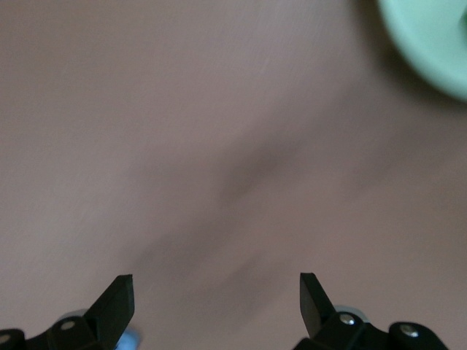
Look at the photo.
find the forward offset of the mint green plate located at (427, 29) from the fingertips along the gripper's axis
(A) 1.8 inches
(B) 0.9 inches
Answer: A
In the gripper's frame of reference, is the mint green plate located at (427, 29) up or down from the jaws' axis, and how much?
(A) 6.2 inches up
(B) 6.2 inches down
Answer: A
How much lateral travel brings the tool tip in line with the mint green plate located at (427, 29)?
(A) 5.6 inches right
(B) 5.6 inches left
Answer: A
